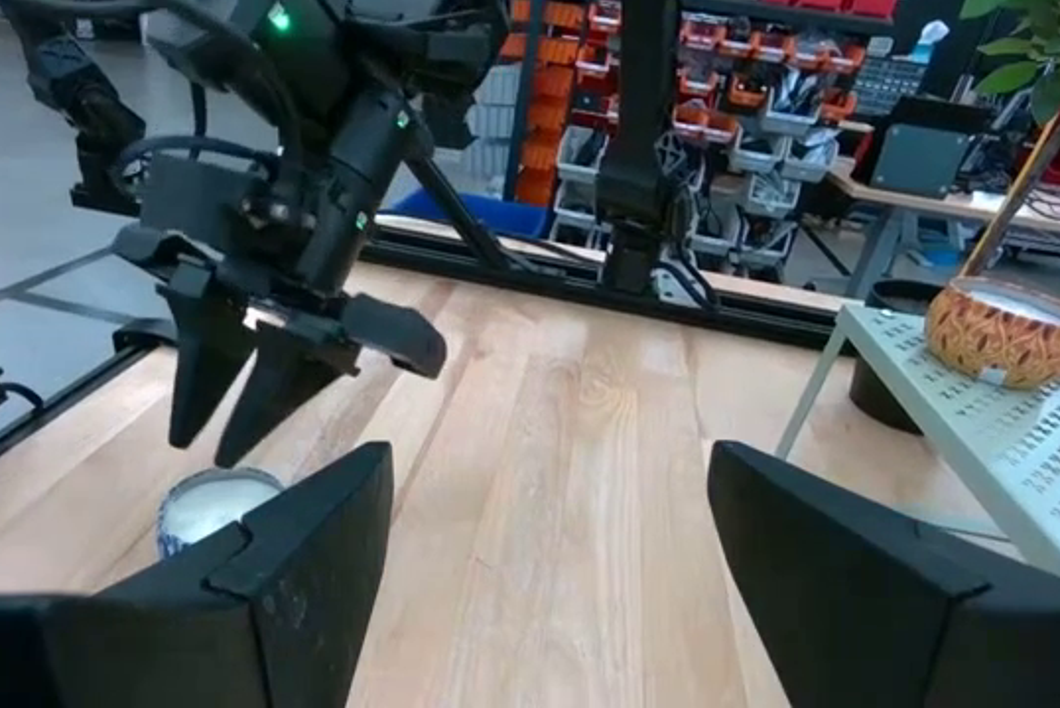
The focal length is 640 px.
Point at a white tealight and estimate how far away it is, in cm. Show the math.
Position in the image: (221, 499)
Edge pixels: (161, 529), (258, 481)
Apparent span = sqrt((258 - 161)^2 + (529 - 481)^2) = 108 px
Real span ≈ 5.0 cm
Depth = focal length * real span / apparent span = 640 * 5.0 / 108 = 29.6 cm
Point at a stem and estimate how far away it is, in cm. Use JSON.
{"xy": [1049, 144], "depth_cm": 44.6}
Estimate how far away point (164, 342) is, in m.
0.493
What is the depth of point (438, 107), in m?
0.364
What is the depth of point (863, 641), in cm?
6.9
